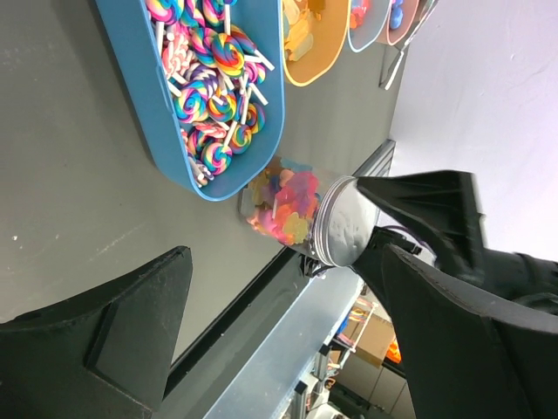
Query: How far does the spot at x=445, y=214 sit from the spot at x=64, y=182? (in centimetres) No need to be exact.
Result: 25 cm
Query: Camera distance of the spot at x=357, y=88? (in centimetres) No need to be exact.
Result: 49 cm
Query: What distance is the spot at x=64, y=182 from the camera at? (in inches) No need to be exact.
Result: 7 in
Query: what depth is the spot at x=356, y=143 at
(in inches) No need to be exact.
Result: 23 in
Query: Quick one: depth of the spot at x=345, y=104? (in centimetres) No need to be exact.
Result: 47 cm
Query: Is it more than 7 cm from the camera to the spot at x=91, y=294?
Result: yes
